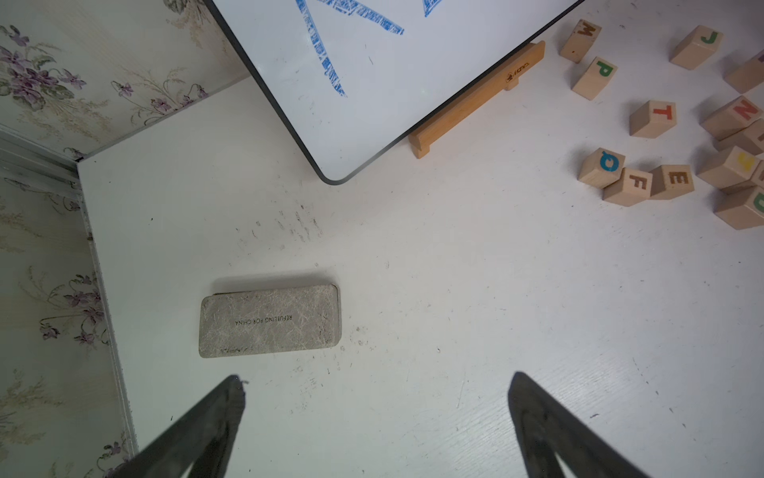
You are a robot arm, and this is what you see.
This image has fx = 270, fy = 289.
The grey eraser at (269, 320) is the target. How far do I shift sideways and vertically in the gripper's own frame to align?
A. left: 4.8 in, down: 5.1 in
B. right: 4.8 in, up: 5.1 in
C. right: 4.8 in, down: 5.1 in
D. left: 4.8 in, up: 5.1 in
A

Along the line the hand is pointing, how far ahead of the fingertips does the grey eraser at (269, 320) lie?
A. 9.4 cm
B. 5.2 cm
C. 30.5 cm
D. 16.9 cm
D

